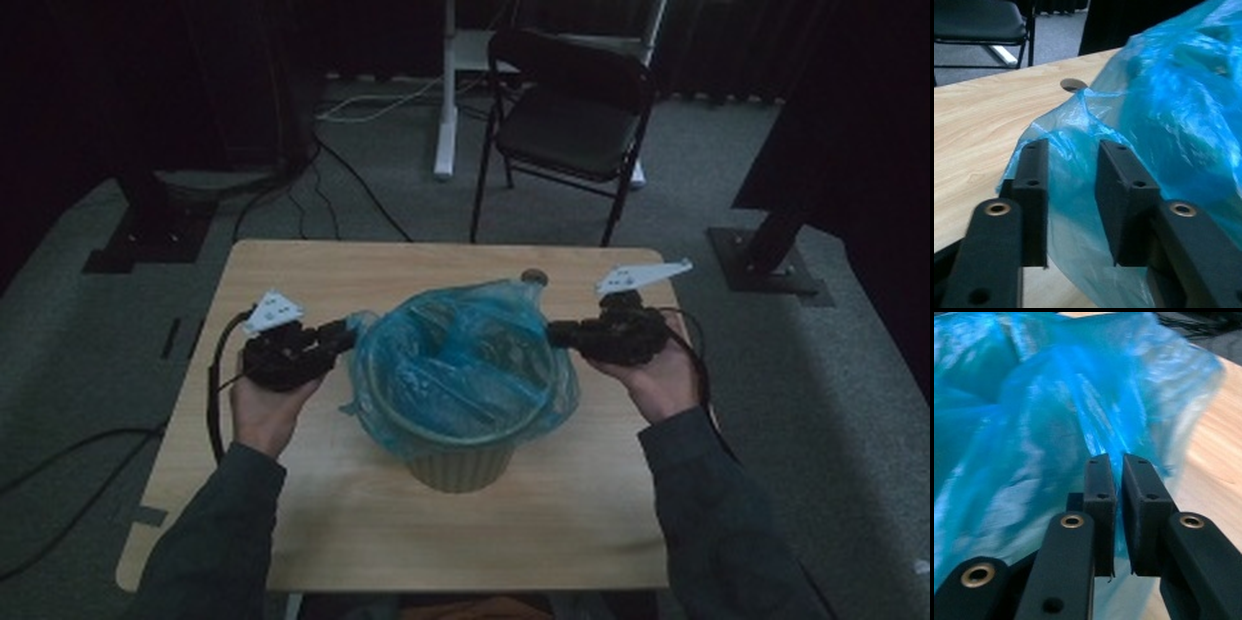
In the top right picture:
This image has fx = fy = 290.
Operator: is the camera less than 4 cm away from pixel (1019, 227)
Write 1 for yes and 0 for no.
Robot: 0
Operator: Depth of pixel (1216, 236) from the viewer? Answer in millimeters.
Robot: 66 mm
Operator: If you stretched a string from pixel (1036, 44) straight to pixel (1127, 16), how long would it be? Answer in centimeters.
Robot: 77 cm
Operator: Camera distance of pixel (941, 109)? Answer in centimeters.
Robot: 38 cm
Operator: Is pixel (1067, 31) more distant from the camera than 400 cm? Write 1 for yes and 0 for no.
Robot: 0
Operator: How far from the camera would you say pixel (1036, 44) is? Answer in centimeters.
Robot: 198 cm
